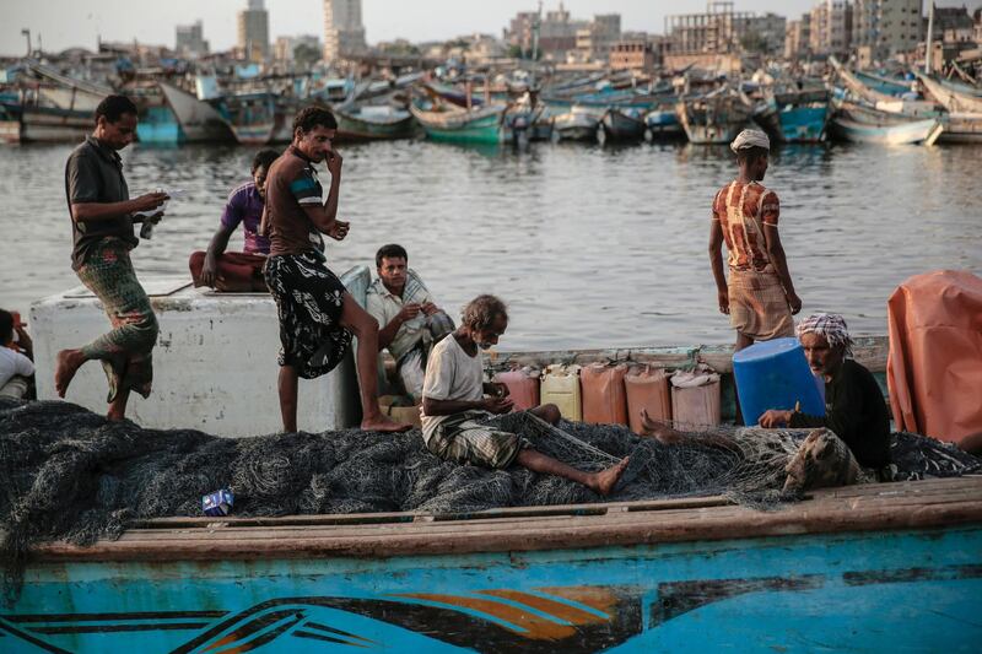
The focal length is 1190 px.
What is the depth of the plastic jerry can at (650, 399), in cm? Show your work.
Edges: (640, 366), (640, 433)
True size: about 32.4 cm
Size in the image = 433 - 366 = 67 px
Distance = focal length * true size / size in the image = 1190 * 32.4 / 67 = 575.5 cm
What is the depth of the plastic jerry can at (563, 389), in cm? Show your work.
Edges: (572, 364), (573, 421)
True size: about 27.7 cm
Size in the image = sqrt((573 - 572)^2 + (421 - 364)^2) = 57 px
Distance = focal length * true size / size in the image = 1190 * 27.7 / 57 = 578.3 cm
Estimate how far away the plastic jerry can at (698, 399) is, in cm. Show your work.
Edges: (696, 370), (695, 429)
True size: about 28.3 cm
Size in the image = sqrt((696 - 695)^2 + (429 - 370)^2) = 59 px
Distance = focal length * true size / size in the image = 1190 * 28.3 / 59 = 570.8 cm
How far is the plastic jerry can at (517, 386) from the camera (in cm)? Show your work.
Edges: (494, 379), (539, 379)
True size: about 22.4 cm
Size in the image = 539 - 494 = 45 px
Distance = focal length * true size / size in the image = 1190 * 22.4 / 45 = 592.4 cm
